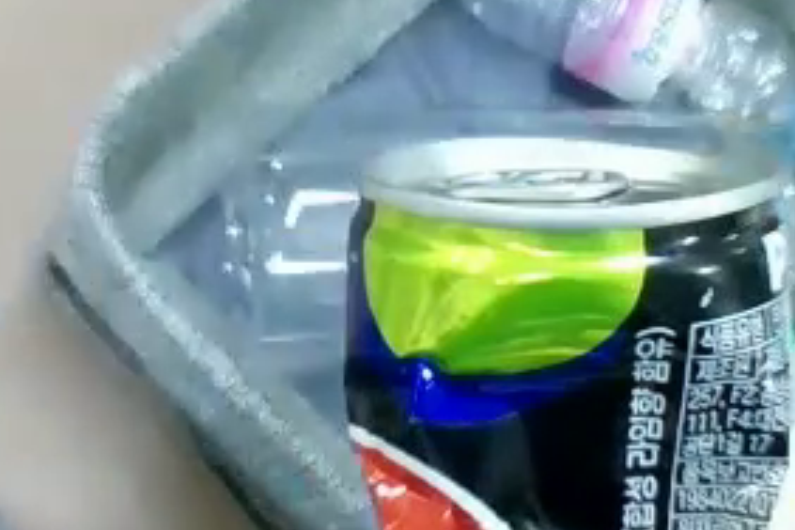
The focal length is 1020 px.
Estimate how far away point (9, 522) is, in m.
0.307
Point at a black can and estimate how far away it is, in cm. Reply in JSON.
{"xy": [568, 334], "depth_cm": 9.7}
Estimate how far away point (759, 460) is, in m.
0.105
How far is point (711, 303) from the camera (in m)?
0.097
